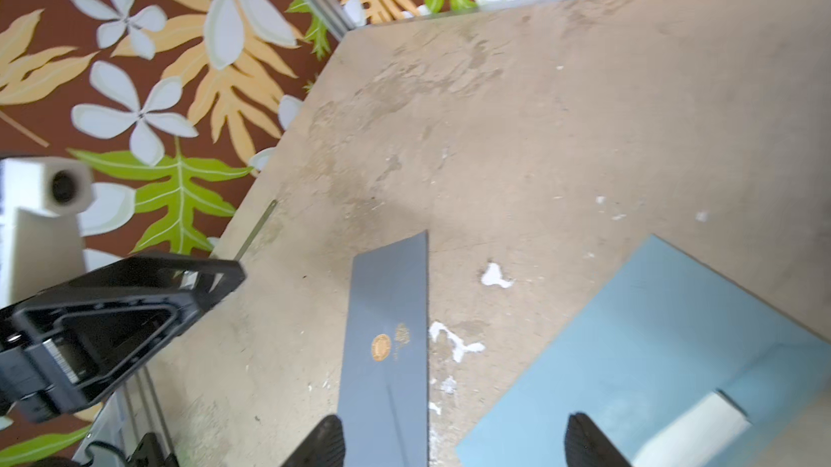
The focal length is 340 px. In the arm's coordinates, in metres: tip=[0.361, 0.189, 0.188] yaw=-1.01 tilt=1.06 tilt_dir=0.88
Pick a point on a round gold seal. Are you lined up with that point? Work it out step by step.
Round gold seal: at (381, 342)
Where the gripper would land if lowered vertically: (581, 442)
Error right in the picture ≈ -0.184 m
Error up in the picture ≈ 0.084 m
Picture right, in the arm's axes = (cos(yaw), sin(yaw)) = (cos(-1.01), sin(-1.01)) = (0.532, -0.847)
Picture up, in the arm's axes = (-sin(yaw), cos(yaw)) = (0.847, 0.532)
Move = error right · picture right + error up · picture up = -0.184 · (0.532, -0.847) + 0.084 · (0.847, 0.532) = (-0.027, 0.201) m
Goal = tip + move = (0.361, 0.189) + (-0.027, 0.201) = (0.334, 0.390) m
Length of the move = √((-0.027)² + 0.201²) = 0.203 m
Lined up (within 0.02 m)? 0.203 ≥ 0.02, so no
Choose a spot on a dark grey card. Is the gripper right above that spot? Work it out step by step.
Dark grey card: at (381, 407)
Where the gripper would land if lowered vertically: (581, 442)
Error right in the picture ≈ -0.178 m
Error up in the picture ≈ 0.027 m
Picture right, in the arm's axes = (cos(yaw), sin(yaw)) = (cos(-1.01), sin(-1.01)) = (0.532, -0.847)
Picture up, in the arm's axes = (-sin(yaw), cos(yaw)) = (0.847, 0.532)
Move = error right · picture right + error up · picture up = -0.178 · (0.532, -0.847) + 0.027 · (0.847, 0.532) = (-0.072, 0.165) m
Goal = tip + move = (0.361, 0.189) + (-0.072, 0.165) = (0.289, 0.354) m
Length of the move = √((-0.072)² + 0.165²) = 0.180 m
Lined up (within 0.02 m)? 0.180 ≥ 0.02, so no
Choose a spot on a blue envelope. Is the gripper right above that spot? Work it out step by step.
Blue envelope: at (672, 336)
Where the gripper would land if lowered vertically: (581, 442)
Error right in the picture ≈ 0.070 m
Error up in the picture ≈ 0.059 m
Picture right, in the arm's axes = (cos(yaw), sin(yaw)) = (cos(-1.01), sin(-1.01)) = (0.532, -0.847)
Picture up, in the arm's axes = (-sin(yaw), cos(yaw)) = (0.847, 0.532)
Move = error right · picture right + error up · picture up = 0.070 · (0.532, -0.847) + 0.059 · (0.847, 0.532) = (0.087, -0.028) m
Goal = tip + move = (0.361, 0.189) + (0.087, -0.028) = (0.448, 0.161) m
Length of the move = √(0.087² + (-0.028)²) = 0.091 m
Lined up (within 0.02 m)? 0.091 ≥ 0.02, so no
